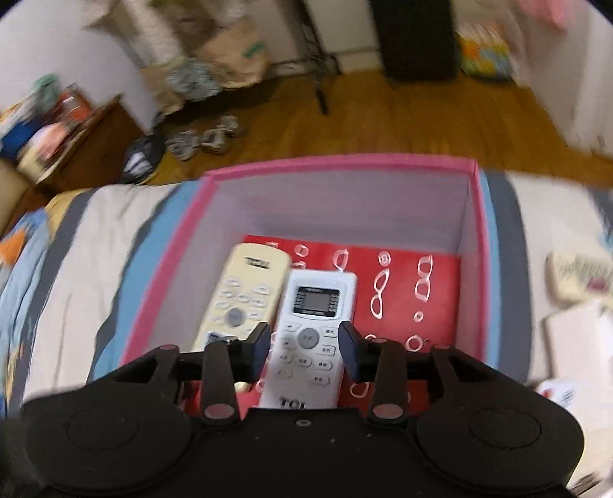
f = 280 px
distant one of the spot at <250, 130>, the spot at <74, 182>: The spot at <250, 130>.
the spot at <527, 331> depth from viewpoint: 6.4 inches.
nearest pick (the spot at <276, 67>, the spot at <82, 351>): The spot at <82, 351>.
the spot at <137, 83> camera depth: 45.1 inches.
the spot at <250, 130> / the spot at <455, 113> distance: 36.1 inches.
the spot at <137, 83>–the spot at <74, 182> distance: 33.3 inches.
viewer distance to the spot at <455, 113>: 35.5 inches.
